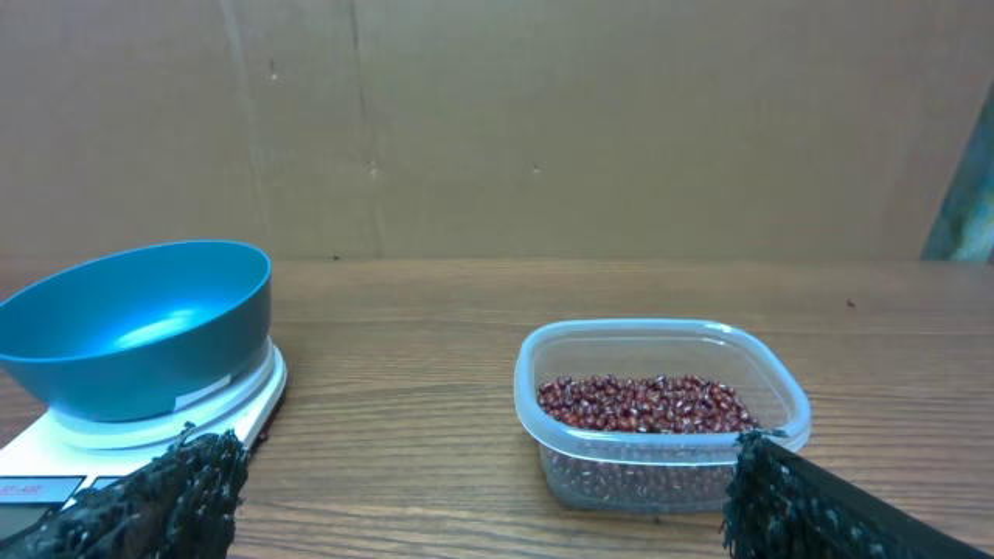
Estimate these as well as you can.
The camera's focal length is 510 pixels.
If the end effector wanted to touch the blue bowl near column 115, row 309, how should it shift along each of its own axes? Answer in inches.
Move 11.7 inches to the left, 4.5 inches down and 10.7 inches forward.
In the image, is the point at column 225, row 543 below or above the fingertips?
In the image, the point at column 225, row 543 is below the fingertips.
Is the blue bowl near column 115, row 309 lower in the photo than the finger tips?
No.
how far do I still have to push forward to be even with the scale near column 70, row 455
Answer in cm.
Close to 16.5 centimetres.
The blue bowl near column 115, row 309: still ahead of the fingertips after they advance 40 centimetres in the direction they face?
No.
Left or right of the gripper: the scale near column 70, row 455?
That's left.
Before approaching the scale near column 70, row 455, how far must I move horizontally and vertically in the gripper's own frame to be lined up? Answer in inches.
The alignment correction needed for the scale near column 70, row 455 in the gripper's own frame is 10.5 inches to the left and 6.4 inches down.
